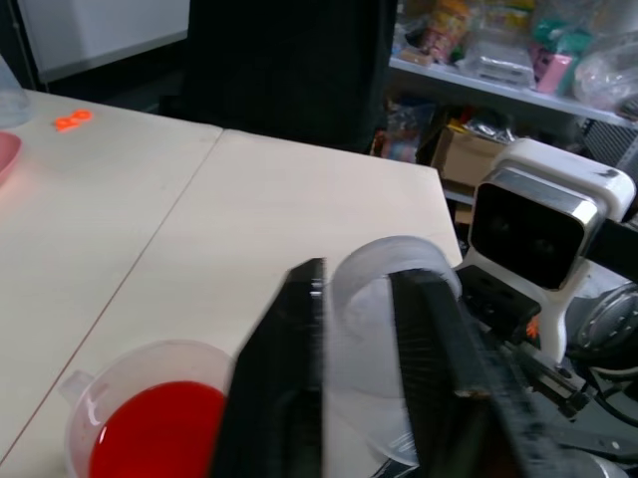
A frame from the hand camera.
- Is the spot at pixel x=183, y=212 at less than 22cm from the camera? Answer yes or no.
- no
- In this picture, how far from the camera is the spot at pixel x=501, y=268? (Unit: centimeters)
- ~17.4cm
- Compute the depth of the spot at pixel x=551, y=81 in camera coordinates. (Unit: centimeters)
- ~133.5cm
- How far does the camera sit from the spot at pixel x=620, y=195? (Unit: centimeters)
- ~12.3cm
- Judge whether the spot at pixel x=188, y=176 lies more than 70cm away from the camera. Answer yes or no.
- no
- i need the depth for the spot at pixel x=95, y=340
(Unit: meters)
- ~0.346m
